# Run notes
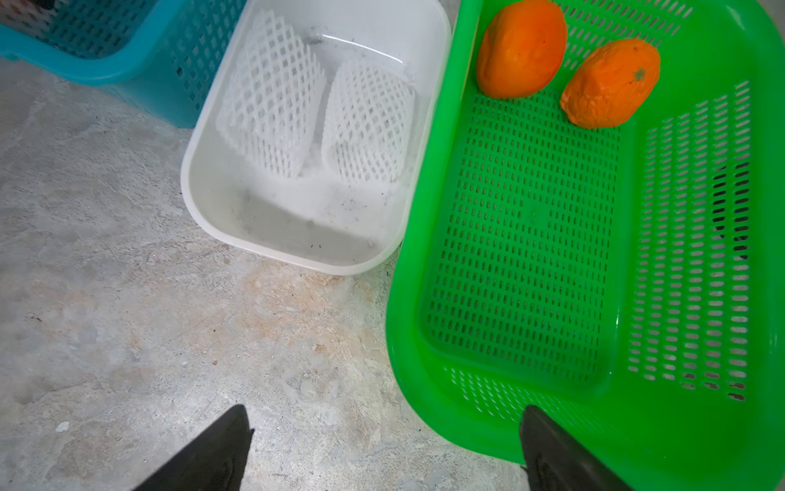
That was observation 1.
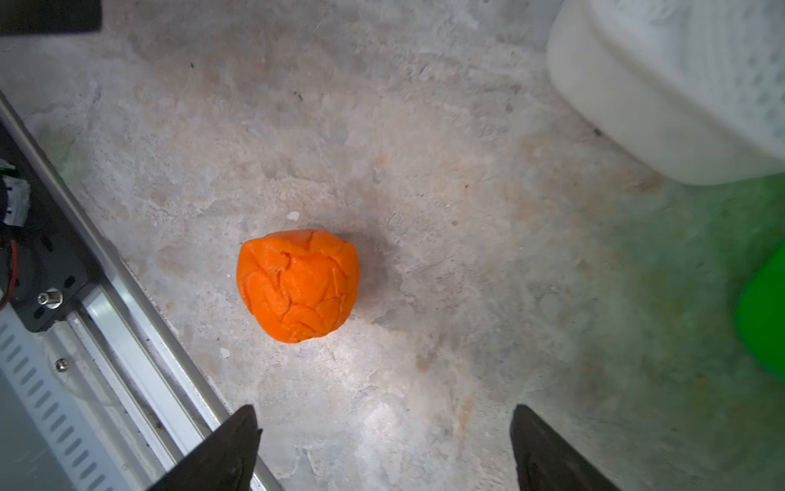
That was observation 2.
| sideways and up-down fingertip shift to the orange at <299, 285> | 1.8 inches to the left, 0.4 inches up |
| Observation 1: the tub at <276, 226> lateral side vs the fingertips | left |
